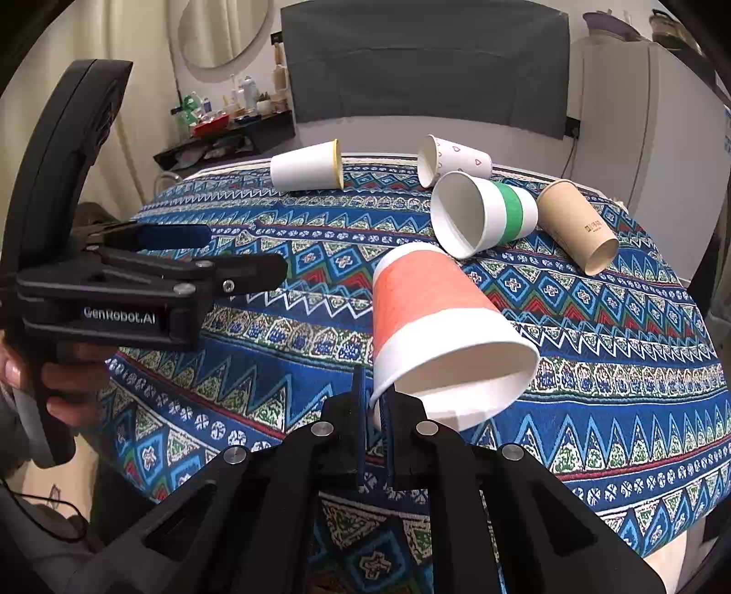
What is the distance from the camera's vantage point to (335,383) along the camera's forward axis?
0.16 meters

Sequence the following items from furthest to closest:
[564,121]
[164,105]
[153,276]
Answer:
1. [164,105]
2. [564,121]
3. [153,276]

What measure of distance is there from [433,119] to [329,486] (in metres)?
1.18

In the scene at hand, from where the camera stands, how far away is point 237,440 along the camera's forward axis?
5.23 inches

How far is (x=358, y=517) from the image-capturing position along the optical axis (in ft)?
0.34

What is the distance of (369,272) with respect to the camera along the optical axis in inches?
9.12

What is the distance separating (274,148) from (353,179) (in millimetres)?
1025

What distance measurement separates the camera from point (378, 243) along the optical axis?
0.26 m

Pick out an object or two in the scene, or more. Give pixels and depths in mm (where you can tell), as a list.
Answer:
- orange-banded cup [430,315]: 103 mm
- green-banded cup [484,213]

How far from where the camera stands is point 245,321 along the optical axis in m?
0.20

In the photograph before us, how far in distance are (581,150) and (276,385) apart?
1.28 metres

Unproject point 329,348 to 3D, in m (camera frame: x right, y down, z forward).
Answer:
(-0.023, 0.029, 0.179)

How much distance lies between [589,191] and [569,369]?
1.613 ft

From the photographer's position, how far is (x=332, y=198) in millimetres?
346

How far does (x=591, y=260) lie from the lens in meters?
0.21

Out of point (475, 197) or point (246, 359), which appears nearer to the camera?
point (246, 359)

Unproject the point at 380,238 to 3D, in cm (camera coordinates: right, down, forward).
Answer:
(1.5, -6.4, 26.7)

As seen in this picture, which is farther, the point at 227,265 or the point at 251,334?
the point at 251,334
